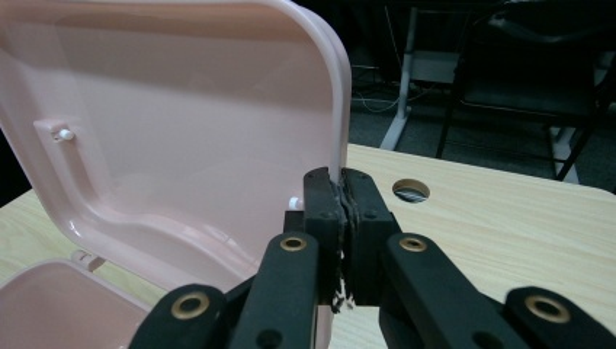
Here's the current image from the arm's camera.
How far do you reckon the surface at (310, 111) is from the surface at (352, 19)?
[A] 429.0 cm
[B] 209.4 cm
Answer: B
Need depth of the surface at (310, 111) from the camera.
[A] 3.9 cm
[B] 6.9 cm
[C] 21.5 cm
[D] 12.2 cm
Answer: D
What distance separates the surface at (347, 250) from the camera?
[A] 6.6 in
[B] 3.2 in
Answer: B
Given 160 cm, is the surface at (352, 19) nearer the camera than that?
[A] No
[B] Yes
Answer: A
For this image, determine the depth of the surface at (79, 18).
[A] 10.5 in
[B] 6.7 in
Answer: B
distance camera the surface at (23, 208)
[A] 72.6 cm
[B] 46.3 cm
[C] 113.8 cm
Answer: B
